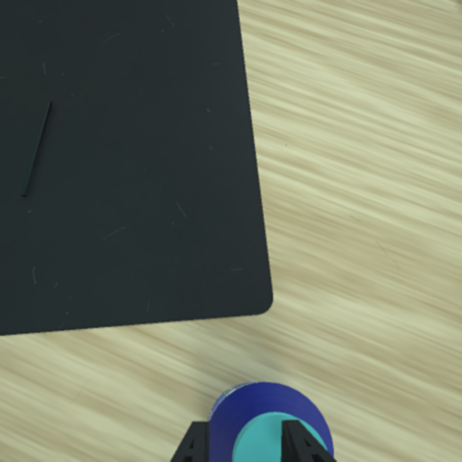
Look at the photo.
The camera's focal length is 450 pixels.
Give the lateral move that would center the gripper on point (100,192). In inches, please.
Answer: 3.2 in left
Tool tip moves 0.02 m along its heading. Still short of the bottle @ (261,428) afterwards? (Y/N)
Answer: N
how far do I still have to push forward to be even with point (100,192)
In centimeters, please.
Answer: about 17.2 cm
